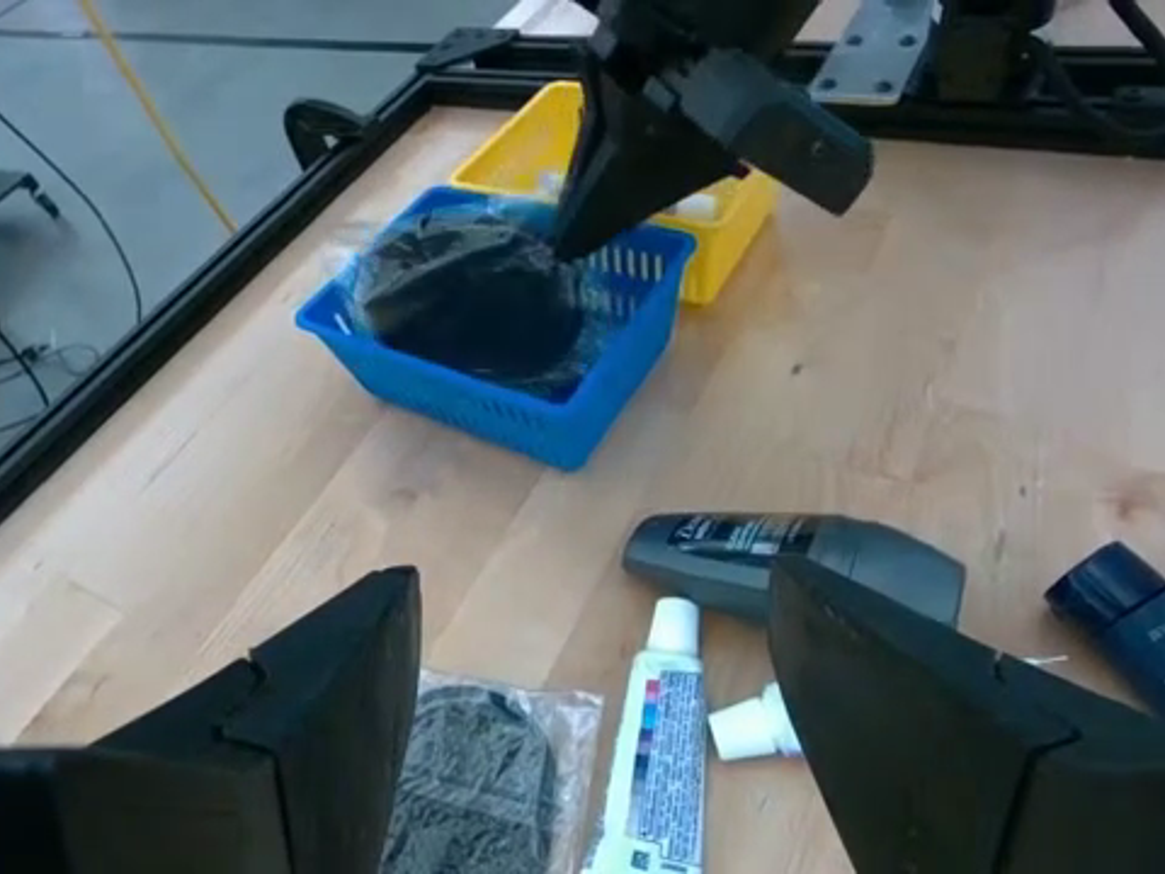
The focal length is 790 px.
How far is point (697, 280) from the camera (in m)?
0.374
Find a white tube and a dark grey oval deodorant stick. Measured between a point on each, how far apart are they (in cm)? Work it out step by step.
White tube: pixel (651, 816), depth ≈ 24.4 cm
Dark grey oval deodorant stick: pixel (700, 554), depth ≈ 27.7 cm
Offset across the image ≈ 8.1 cm
Depth offset = 27.7 - 24.4 = 3.3 cm
Total distance = √(offset across the image² + depth offset²) = √(8.1² + 3.3²) = 8.7 cm
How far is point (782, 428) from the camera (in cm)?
34.0
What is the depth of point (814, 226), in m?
0.419
